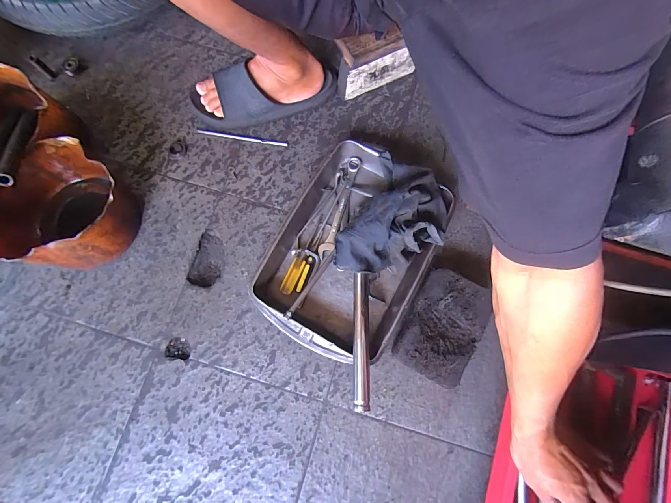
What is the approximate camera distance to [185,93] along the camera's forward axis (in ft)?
2.056

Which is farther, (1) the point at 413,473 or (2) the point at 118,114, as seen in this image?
(2) the point at 118,114

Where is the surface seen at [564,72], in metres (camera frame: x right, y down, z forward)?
(0.117, -0.092, 0.159)

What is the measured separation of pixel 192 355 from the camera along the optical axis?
0.524 meters

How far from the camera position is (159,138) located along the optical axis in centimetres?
60.3

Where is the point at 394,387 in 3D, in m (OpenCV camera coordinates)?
(0.099, 0.228, 0.520)

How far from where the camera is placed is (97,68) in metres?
0.632

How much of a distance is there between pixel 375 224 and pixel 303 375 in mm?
280

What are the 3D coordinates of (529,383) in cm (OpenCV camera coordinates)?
(20.8, 14.1, 33.2)

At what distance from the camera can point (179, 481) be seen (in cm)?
48.2

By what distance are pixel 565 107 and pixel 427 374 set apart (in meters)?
0.405

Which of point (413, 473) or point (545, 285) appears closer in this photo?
point (545, 285)

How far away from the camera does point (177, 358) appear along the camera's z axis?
524mm

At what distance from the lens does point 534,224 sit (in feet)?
0.750

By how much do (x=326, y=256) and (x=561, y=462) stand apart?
0.421 metres

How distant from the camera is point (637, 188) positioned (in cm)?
21.4

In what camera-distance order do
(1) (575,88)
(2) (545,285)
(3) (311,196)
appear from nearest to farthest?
(1) (575,88), (2) (545,285), (3) (311,196)

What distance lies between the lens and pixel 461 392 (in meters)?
0.521

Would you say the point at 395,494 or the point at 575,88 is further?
the point at 395,494

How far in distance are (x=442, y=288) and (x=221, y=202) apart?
42.5 centimetres

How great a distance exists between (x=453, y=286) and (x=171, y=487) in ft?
1.785

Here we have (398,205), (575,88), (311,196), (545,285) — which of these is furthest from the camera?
(311,196)

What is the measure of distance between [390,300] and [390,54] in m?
0.446
